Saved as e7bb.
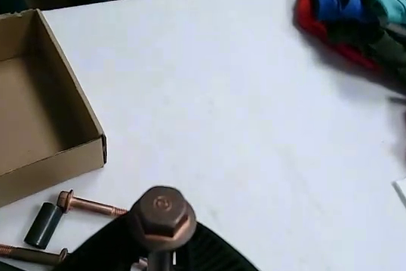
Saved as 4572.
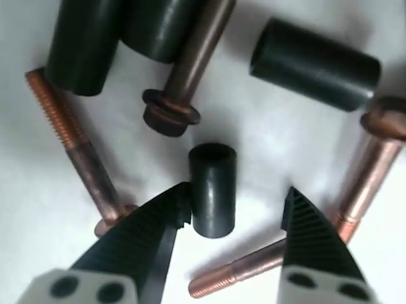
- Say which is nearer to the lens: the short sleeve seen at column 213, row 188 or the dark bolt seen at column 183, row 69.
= dark bolt
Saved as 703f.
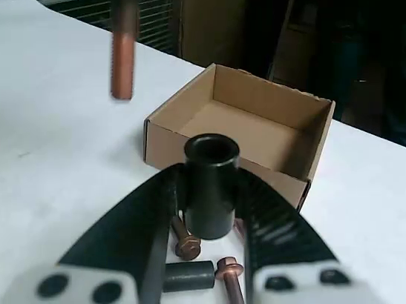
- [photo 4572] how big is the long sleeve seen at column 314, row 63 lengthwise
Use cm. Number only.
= 4.2
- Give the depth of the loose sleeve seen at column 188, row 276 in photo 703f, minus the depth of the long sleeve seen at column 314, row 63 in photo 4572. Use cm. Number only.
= 13.2
